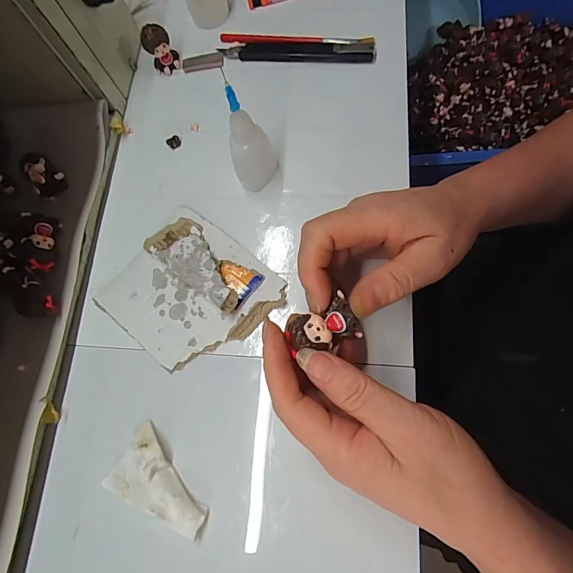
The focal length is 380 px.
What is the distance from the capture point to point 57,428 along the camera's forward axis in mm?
270

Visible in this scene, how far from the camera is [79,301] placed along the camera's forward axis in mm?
298

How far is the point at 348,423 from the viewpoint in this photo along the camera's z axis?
19.4 cm

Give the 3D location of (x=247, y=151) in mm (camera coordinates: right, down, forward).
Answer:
(-28, -96, 271)

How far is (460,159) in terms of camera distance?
612mm

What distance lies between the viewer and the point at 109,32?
12.83 inches

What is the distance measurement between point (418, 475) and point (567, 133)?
266mm

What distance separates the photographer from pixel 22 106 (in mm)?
331

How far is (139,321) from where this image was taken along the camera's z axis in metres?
0.286

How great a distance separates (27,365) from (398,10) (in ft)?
1.411

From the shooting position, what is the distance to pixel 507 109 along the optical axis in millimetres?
659

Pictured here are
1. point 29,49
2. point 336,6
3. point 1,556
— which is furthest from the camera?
point 336,6

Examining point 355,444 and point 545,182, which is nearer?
point 355,444

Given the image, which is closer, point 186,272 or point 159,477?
point 159,477

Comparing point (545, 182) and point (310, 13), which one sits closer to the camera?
point (545, 182)

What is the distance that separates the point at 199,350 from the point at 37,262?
0.448 feet

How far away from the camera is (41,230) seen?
0.286 meters

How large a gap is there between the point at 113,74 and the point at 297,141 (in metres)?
0.176

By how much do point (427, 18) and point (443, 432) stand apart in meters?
0.816

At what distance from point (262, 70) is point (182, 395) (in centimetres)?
28.9

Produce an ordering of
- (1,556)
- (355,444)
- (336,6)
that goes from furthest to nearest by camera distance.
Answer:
(336,6) > (1,556) > (355,444)

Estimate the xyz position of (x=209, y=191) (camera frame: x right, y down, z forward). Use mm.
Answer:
(-64, -79, 315)

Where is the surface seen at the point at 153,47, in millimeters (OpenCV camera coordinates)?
(-120, -215, 339)
